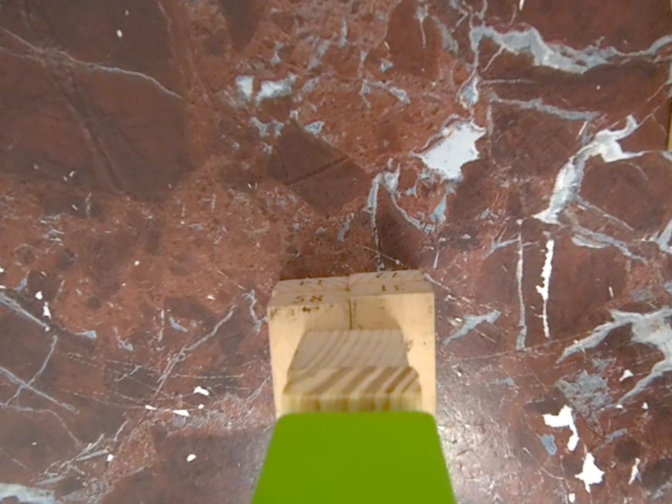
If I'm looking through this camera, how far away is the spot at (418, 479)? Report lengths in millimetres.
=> Its depth is about 70 millimetres.
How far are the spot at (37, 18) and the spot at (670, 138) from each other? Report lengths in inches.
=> approx 8.3 inches
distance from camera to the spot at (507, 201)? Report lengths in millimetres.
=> Around 160 millimetres.
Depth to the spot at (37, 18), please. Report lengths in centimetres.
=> The camera is 16.3 centimetres from the spot at (37, 18).
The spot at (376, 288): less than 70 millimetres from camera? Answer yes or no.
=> No.
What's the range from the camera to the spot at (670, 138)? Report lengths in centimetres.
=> Somewhere near 15.2 centimetres.
